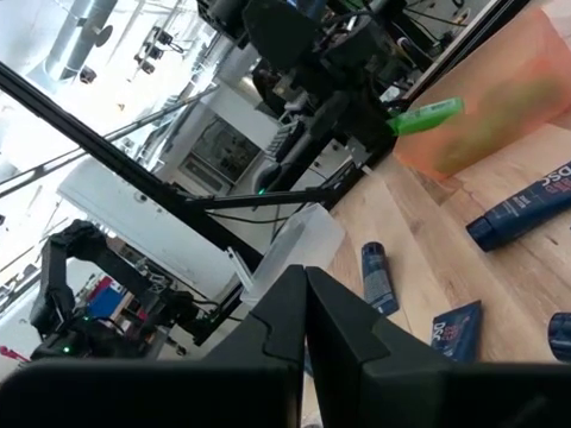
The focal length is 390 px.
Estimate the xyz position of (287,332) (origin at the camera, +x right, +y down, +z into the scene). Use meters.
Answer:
(0.000, 0.021, 0.067)

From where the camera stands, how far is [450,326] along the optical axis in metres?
0.319

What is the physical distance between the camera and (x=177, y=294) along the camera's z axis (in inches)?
36.66

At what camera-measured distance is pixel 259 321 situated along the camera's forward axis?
2.78 inches

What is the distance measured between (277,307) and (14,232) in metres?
5.408

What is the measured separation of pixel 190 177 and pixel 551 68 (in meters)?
5.130

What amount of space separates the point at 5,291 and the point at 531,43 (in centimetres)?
557.9

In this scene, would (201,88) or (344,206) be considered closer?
(344,206)

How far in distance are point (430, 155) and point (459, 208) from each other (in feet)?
0.279

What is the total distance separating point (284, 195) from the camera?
790 mm

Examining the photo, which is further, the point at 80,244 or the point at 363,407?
the point at 80,244

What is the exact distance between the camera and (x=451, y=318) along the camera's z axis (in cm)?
32.6

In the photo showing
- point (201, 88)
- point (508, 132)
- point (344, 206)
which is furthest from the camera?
point (201, 88)

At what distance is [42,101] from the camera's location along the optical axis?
28.34 inches

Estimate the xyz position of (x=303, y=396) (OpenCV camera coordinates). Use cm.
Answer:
(2.1, 20.9, 43.9)

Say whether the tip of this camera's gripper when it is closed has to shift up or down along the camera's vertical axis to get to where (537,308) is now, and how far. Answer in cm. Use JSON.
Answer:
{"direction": "down", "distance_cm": 4.8}

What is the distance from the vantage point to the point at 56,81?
4186 millimetres

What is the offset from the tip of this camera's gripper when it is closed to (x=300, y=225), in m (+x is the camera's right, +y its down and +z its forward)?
(0.021, 0.002, 0.597)

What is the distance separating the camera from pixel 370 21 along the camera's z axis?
0.453m

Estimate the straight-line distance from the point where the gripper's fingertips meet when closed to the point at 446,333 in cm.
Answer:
25.3

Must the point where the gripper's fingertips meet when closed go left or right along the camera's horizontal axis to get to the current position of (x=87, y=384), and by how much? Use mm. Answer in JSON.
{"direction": "left", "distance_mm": 23}

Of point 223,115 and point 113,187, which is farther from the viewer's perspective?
point 223,115

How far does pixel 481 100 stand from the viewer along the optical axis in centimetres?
40.9

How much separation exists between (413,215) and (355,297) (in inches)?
17.51

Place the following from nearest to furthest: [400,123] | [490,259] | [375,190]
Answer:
[490,259] < [400,123] < [375,190]

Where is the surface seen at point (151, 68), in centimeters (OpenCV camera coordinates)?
(-179.1, -194.5, 504.2)

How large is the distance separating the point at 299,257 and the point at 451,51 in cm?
48.7
